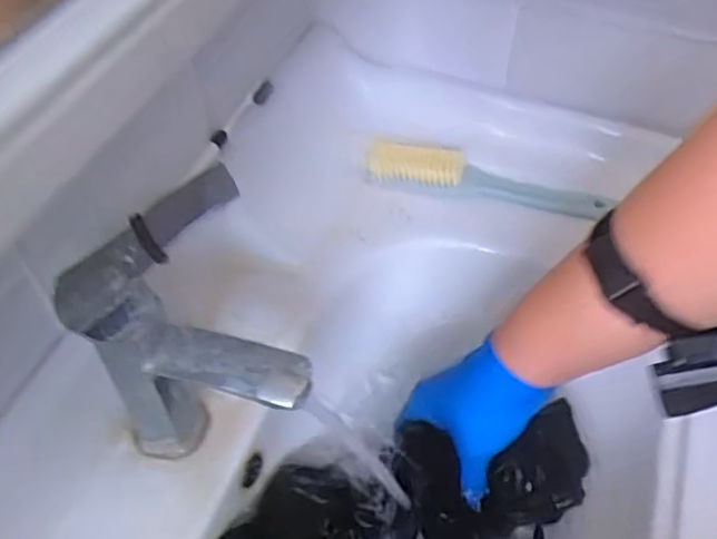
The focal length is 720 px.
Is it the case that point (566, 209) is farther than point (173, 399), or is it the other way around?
point (566, 209)

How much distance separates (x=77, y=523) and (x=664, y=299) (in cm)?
40.8

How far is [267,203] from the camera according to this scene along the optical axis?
64.9 cm

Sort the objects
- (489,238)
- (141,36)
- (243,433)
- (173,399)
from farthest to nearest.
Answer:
(489,238)
(243,433)
(173,399)
(141,36)

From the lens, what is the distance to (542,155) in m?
0.713

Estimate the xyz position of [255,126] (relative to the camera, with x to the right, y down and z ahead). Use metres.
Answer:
(-0.095, -0.131, 0.664)

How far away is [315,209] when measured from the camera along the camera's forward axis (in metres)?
0.670

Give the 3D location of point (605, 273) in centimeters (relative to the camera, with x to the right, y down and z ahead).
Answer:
(14.4, 0.2, 42.3)

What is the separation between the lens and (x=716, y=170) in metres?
0.370

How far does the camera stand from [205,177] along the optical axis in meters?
0.394

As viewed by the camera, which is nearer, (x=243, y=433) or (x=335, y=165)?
(x=243, y=433)

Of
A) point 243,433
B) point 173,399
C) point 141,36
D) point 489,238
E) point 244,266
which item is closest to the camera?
point 141,36

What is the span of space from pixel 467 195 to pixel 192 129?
268 millimetres

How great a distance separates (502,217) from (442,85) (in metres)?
0.151

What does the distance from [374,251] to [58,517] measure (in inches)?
13.39

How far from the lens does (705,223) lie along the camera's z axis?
1.236 ft

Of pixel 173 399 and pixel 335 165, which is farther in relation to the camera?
pixel 335 165

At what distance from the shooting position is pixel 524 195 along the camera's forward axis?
704mm

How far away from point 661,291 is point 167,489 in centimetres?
36.2

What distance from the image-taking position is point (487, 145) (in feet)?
2.356

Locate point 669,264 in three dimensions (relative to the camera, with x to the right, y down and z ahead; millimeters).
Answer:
(170, -3, 395)

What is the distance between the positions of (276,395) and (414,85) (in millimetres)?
412

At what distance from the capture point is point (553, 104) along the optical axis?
0.718 meters
